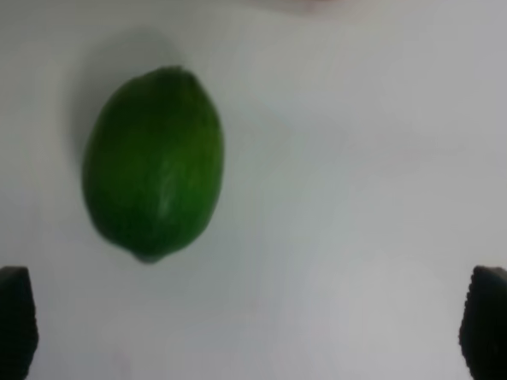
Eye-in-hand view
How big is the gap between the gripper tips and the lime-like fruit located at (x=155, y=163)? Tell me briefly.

Estimated at 92 millimetres.

